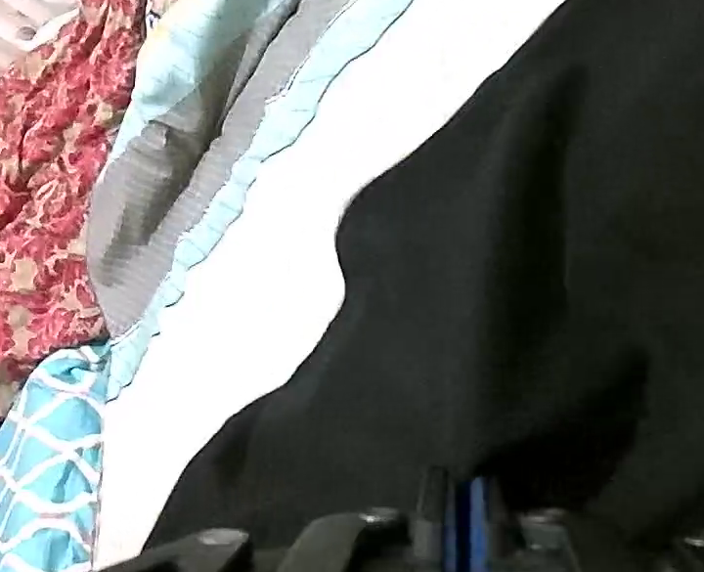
Between the spot at pixel (385,29) and the spot at pixel (446,82), the more distant from the lens is the spot at pixel (385,29).
The spot at pixel (168,196) and the spot at pixel (385,29) sit about 481 millimeters from each other.
Of the spot at pixel (60,104) and the spot at pixel (391,30), the lower depth value goes to the spot at pixel (391,30).
The range from the camera to the spot at pixel (117,434) is 836 millimeters.
The spot at pixel (168,196) appears at a camera distance of 906 millimeters.
The spot at pixel (79,388) sits 914 millimeters from the camera.
